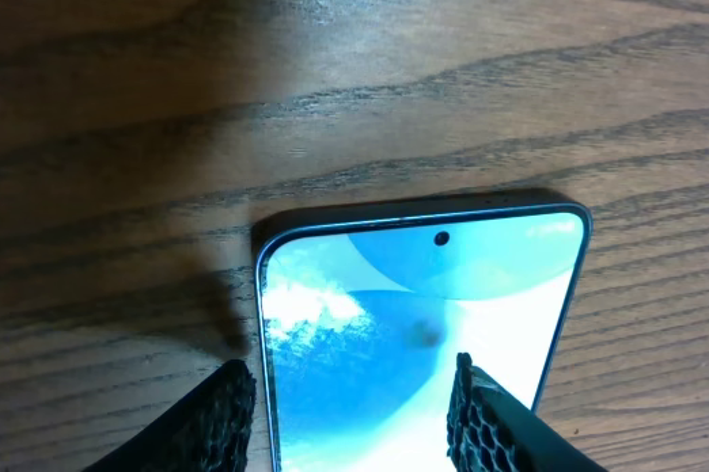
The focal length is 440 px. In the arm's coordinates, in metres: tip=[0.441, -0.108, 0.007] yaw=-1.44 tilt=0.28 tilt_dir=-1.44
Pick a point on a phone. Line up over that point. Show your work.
Phone: pixel (404, 282)
Where the gripper would land: (345, 360)
Offset right in the picture ≈ 0.014 m
Offset up in the picture ≈ 0.019 m
Picture right, in the arm's axes = (cos(yaw), sin(yaw)) = (cos(-1.44), sin(-1.44)) = (0.130, -0.991)
Picture up, in the arm's axes = (-sin(yaw), cos(yaw)) = (0.991, 0.130)
Move = offset right * picture right + offset up * picture up = 0.014 * (0.130, -0.991) + 0.019 * (0.991, 0.130) = (0.021, -0.011) m
Goal = tip + move = (0.441, -0.108) + (0.021, -0.011) = (0.462, -0.119) m
Distance to move = sqrt(0.021^2 + (-0.011)^2) = 0.024 m
Lined up before the move (within 0.02 m)? 0.024 >= 0.02, so no
